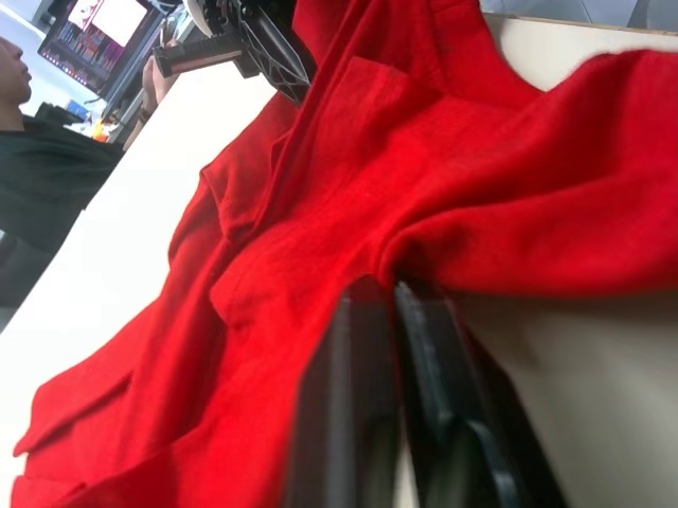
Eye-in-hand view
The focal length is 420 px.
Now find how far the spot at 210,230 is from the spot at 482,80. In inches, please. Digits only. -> 5.2
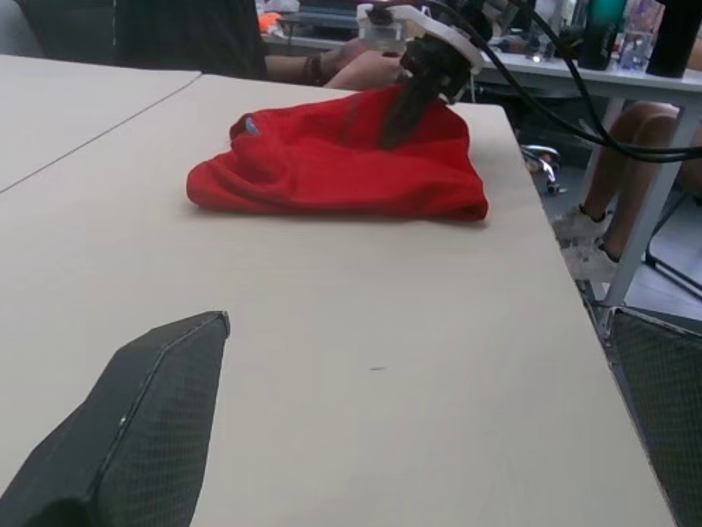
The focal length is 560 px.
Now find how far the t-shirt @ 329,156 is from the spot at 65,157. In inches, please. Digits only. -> 8.4
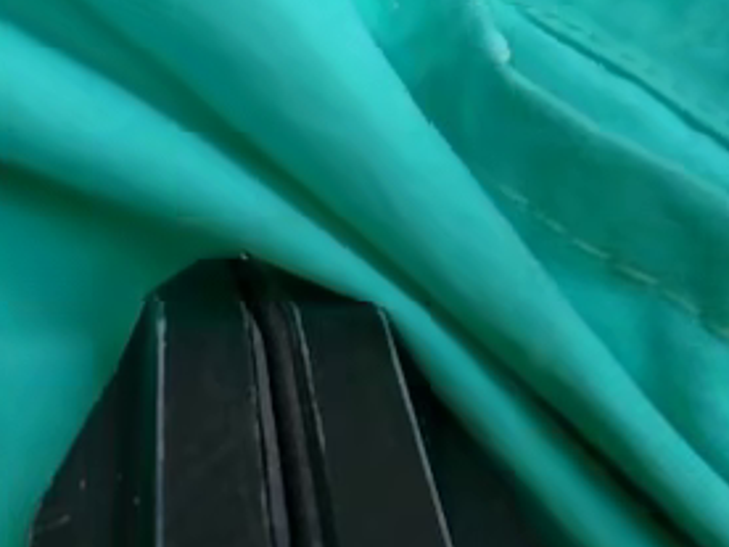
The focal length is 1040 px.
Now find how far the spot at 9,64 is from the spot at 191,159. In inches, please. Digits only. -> 0.7
